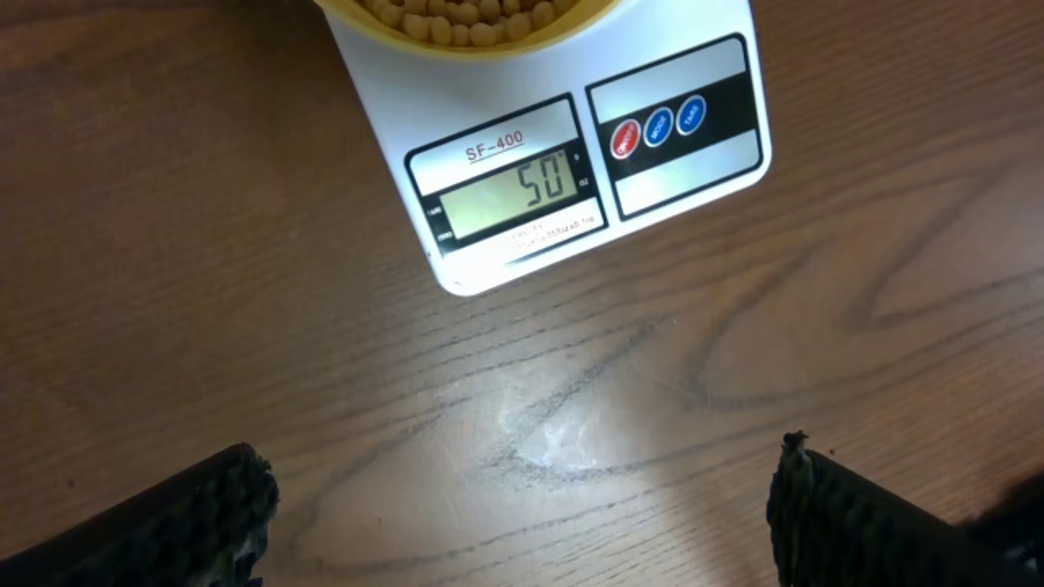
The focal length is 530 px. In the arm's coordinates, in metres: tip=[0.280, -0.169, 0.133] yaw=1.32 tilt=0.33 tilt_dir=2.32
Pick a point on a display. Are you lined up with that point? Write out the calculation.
Display: pixel (534, 185)
Going straight down, the gripper lands at: (463, 314)
Offset right in the image ≈ 0.026 m
Offset up in the image ≈ 0.055 m
Image right, in the arm's axes = (cos(yaw), sin(yaw)) = (cos(1.32), sin(1.32)) = (0.248, 0.969)
Image up, in the arm's axes = (-sin(yaw), cos(yaw)) = (-0.969, 0.248)
Move = offset right × image right + offset up × image up = 0.026 × (0.248, 0.969) + 0.055 × (-0.969, 0.248) = (-0.047, 0.039) m
New position = tip + move = (0.280, -0.169) + (-0.047, 0.039) = (0.233, -0.130) m
Length of the move = √((-0.047)² + 0.039²) = 0.061 m
Lined up (within 0.02 m)? 0.061 ≥ 0.02, so no
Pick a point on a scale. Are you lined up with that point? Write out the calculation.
Scale: pixel (560, 145)
Going straight down, the gripper lands at: (463, 314)
Offset right in the image ≈ 0.036 m
Offset up in the image ≈ 0.070 m
Image right, in the arm's axes = (cos(yaw), sin(yaw)) = (cos(1.32), sin(1.32)) = (0.248, 0.969)
Image up, in the arm's axes = (-sin(yaw), cos(yaw)) = (-0.969, 0.248)
Move = offset right × image right + offset up × image up = 0.036 × (0.248, 0.969) + 0.070 × (-0.969, 0.248) = (-0.059, 0.052) m
New position = tip + move = (0.280, -0.169) + (-0.059, 0.052) = (0.221, -0.117) m
Length of the move = √((-0.059)² + 0.052²) = 0.079 m
Lined up (within 0.02 m)? 0.079 ≥ 0.02, so no
